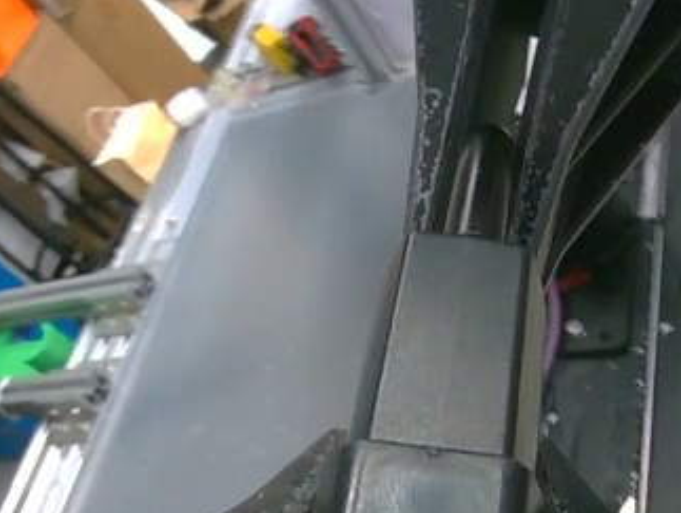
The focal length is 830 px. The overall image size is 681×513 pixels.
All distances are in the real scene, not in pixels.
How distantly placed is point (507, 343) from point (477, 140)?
50 millimetres

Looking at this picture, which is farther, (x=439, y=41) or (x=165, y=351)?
(x=165, y=351)

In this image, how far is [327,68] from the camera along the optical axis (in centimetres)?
96.1

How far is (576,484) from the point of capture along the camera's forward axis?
0.108 m

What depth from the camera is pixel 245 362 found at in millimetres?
731

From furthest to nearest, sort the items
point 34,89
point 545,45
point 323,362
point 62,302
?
point 34,89 > point 62,302 > point 323,362 > point 545,45

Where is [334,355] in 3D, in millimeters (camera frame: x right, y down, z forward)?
(-4, 81, 675)

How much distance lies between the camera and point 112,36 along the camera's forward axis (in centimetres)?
267.8

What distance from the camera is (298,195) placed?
84.3 cm

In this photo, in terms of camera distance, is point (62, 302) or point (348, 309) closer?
point (348, 309)

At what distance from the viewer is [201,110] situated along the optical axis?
1.059 metres

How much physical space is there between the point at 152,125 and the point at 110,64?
23.7cm

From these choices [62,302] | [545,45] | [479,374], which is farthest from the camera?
[62,302]

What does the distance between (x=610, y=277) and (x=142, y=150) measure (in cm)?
214.9

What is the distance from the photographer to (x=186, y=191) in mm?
965

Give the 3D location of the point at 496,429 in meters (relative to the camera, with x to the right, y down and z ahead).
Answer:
(0.017, 0.019, 0.089)

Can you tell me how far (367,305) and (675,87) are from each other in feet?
1.743

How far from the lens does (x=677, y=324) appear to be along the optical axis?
52.7cm

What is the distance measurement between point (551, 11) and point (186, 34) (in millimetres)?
3013

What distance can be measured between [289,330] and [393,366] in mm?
633

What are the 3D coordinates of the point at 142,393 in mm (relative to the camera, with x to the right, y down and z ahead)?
(-179, 127, 782)

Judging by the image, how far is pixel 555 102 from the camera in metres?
0.131

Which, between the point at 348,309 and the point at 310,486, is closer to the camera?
the point at 310,486
